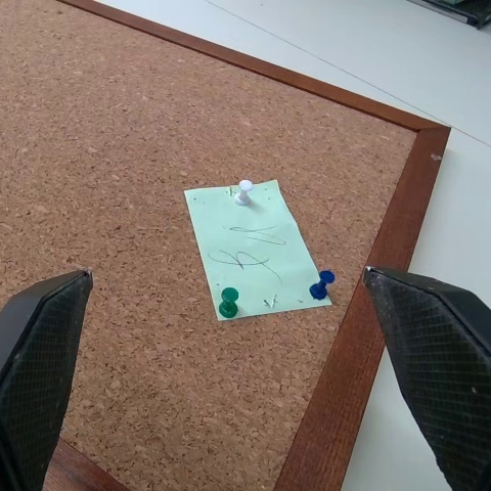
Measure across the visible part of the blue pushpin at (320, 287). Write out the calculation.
True span ≈ 1.3 cm
Edges: (315, 297), (329, 270)
Apparent span = sqrt((329 - 315)^2 + (297 - 270)^2) = 30 px
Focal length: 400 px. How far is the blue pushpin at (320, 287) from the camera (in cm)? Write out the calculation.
Distance from the camera = focal length * true span / apparent span = 400 * 1.3 / 30 = 17.3 cm
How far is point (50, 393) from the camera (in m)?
0.073
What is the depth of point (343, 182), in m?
0.223
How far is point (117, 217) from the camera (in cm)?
19.2
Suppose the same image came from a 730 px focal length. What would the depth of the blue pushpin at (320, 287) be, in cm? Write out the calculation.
Distance from the camera = focal length * true span / apparent span = 730 * 1.3 / 30 = 31.6 cm
